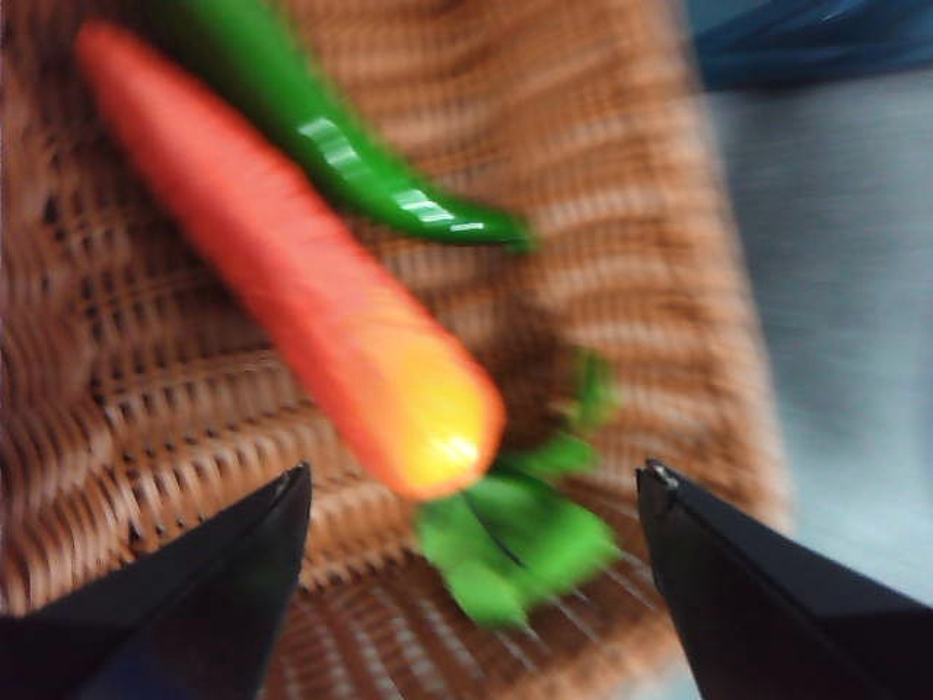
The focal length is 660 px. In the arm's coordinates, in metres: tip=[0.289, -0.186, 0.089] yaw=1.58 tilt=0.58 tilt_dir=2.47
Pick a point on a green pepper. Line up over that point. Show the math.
Green pepper: pixel (337, 139)
Going straight down, the gripper lands at: (429, 470)
Offset right in the picture ≈ -0.020 m
Offset up in the picture ≈ 0.085 m
Picture right, in the arm's axes = (cos(yaw), sin(yaw)) = (cos(1.58), sin(1.58)) = (-0.009, 1.000)
Picture up, in the arm's axes = (-sin(yaw), cos(yaw)) = (-1.000, -0.009)
Move = offset right × picture right + offset up × picture up = -0.020 × (-0.009, 1.000) + 0.085 × (-1.000, -0.009) = (-0.085, -0.021) m
Target = tip + move = (0.289, -0.186) + (-0.085, -0.021) = (0.204, -0.207) m
Distance to move = √((-0.085)² + (-0.021)²) = 0.088 m
Lined up before the move (within 0.02 m)? 0.088 ≥ 0.02, so no
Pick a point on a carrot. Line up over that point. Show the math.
Carrot: pixel (314, 306)
Going straight down, the gripper lands at: (429, 470)
Offset right in the picture ≈ -0.027 m
Offset up in the picture ≈ 0.039 m
Picture right, in the arm's axes = (cos(yaw), sin(yaw)) = (cos(1.58), sin(1.58)) = (-0.009, 1.000)
Picture up, in the arm's axes = (-sin(yaw), cos(yaw)) = (-1.000, -0.009)
Move = offset right × picture right + offset up × picture up = -0.027 × (-0.009, 1.000) + 0.039 × (-1.000, -0.009) = (-0.039, -0.027) m
Target = tip + move = (0.289, -0.186) + (-0.039, -0.027) = (0.250, -0.213) m
Distance to move = √((-0.039)² + (-0.027)²) = 0.047 m
Lined up before the move (within 0.02 m)? 0.047 ≥ 0.02, so no
